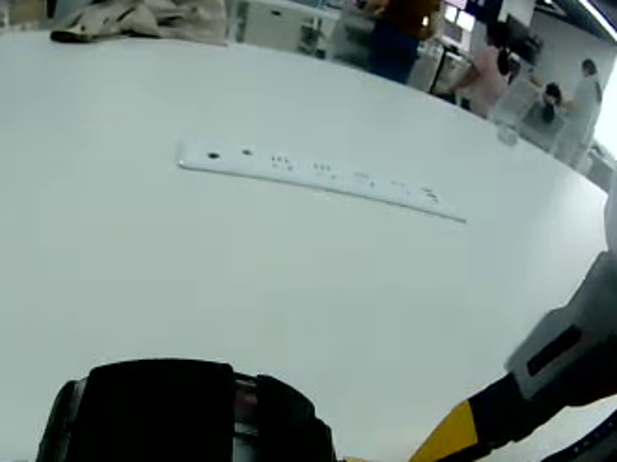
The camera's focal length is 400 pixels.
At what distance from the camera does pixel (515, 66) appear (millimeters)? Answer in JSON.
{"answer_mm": 2836}
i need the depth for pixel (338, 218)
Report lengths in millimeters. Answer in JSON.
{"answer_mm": 320}
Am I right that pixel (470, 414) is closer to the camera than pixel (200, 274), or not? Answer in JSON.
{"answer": true}
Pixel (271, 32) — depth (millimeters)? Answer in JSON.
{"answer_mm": 2735}
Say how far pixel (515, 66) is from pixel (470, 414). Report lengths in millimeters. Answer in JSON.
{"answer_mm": 3535}
